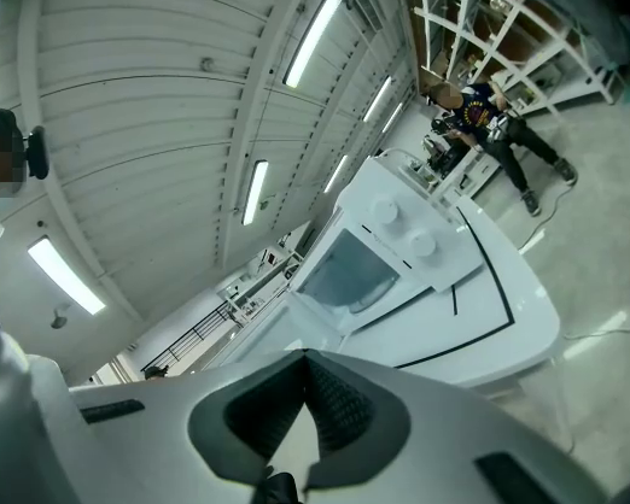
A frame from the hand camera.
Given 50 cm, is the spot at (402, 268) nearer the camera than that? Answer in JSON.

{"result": true}

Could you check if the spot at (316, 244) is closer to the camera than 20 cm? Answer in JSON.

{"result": false}

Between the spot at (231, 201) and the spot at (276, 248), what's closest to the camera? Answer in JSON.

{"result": "spot at (231, 201)"}

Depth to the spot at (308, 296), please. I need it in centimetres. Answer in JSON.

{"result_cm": 54}

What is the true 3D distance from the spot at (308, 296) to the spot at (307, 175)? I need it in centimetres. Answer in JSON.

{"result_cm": 387}

